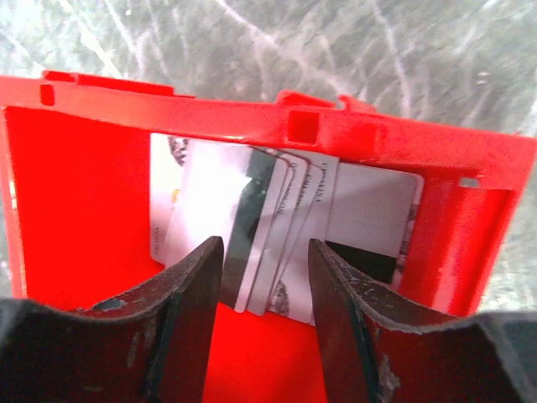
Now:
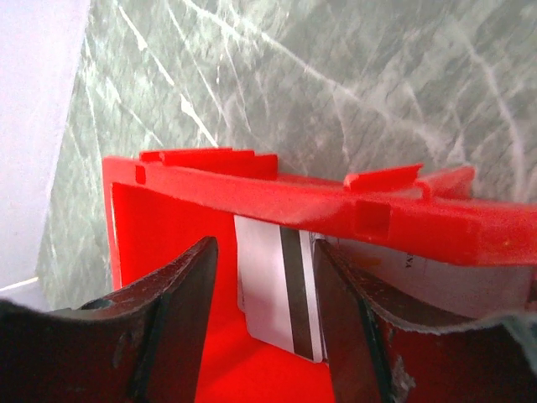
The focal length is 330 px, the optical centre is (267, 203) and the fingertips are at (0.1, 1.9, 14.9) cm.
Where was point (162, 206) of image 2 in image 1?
[74, 130]
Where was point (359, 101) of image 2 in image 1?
[279, 48]
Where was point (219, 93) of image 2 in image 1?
[130, 28]
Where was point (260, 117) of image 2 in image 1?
[177, 59]
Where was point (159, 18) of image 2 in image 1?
out of view
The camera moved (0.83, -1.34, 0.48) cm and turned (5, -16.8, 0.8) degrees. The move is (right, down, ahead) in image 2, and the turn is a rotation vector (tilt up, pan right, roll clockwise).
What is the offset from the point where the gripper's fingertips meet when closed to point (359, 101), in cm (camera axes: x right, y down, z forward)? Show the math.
In image 1: (279, 48)
Lens distortion: small
Corrected for the turn = (279, 48) rotated by (-5, 16.8, -0.8) degrees = (375, 74)
Disparity in y = 74 - 101 = -27 px
Pixels from centre = 74 - 203 = -129 px
Depth = (focal length × move down - pixels from centre × move ahead) / disparity = (330 × (-1.34) - (-129) × 0.48) / (-27) = (-442.2 - (-61.92)) / (-27) = -380.28 / (-27) = 14.1 cm
Right of the camera = (x - centre x) × depth / focal length = (359 - 267) × 14.1 / 330 = 3.9 cm
Down from the camera = (y - centre y) × depth / focal length = (101 - 203) × 14.1 / 330 = -4.4 cm
From the fingertips = (right, down, depth) - fingertips = (3.9, -4.4, 14.1) - (0.1, 1.9, 14.9) = (3.8, -6.3, -0.8) cm
Would the fingertips close on that exact spot? no
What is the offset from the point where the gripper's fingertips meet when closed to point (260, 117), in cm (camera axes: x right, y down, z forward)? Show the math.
In image 1: (177, 59)
Lens distortion: small, but the shift is too small to rely on once the turn is undone
Depth by eye ≈ 18.1 cm
Right of the camera = (x - centre x) × depth / focal length = (260 - 267) × 18.1 / 330 = -0.4 cm
Down from the camera = (y - centre y) × depth / focal length = (117 - 203) × 18.1 / 330 = -4.7 cm
From the fingertips = (right, down, depth) - fingertips = (-0.4, -4.7, 18.1) - (0.1, 1.9, 14.9) = (-0.5, -6.6, 3.2) cm
Would the fingertips close on that exact spot? no
